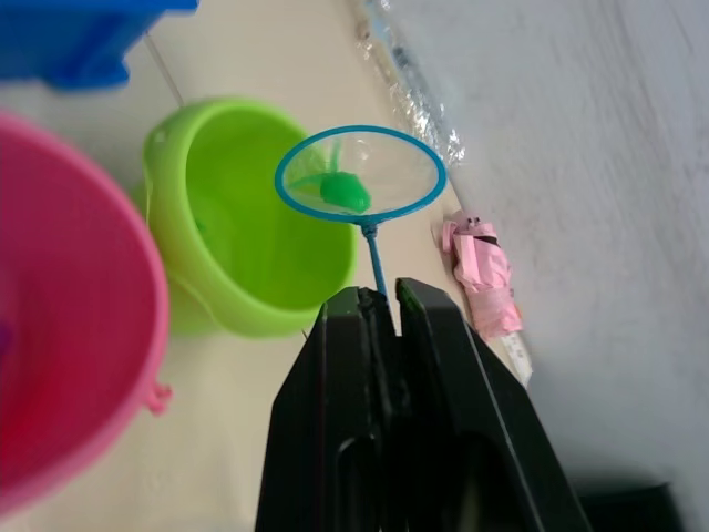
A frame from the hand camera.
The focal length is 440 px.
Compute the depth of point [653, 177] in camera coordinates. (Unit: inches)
24.0 in
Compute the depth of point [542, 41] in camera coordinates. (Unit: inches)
23.4 in
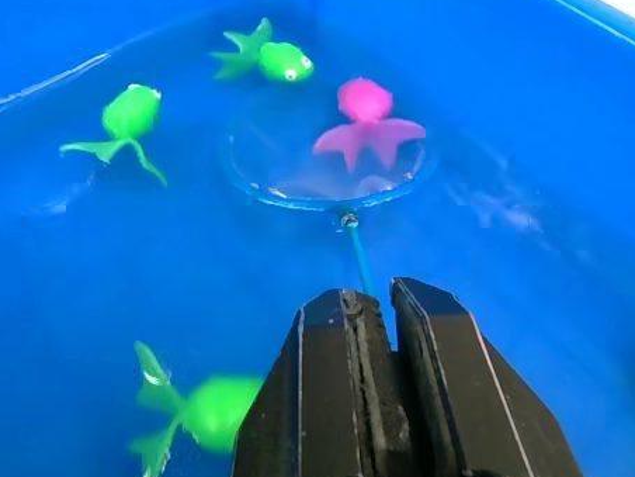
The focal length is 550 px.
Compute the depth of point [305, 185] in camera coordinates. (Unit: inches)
6.9 in
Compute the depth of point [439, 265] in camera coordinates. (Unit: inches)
6.3 in
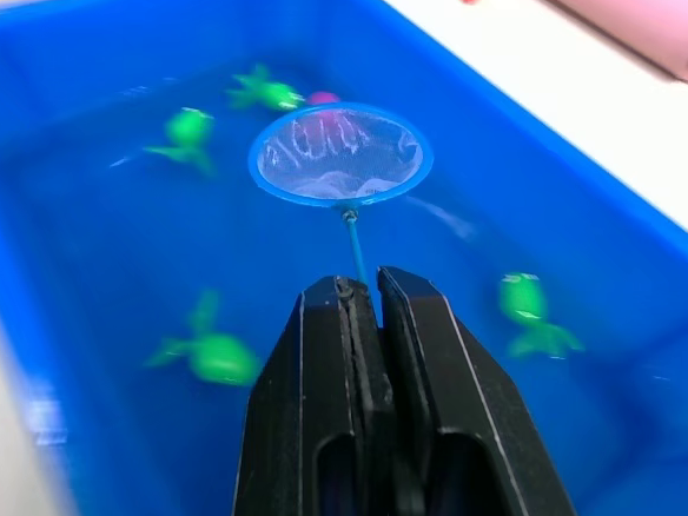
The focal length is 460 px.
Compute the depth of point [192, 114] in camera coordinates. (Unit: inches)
8.9 in
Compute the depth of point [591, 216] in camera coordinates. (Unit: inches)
7.0 in
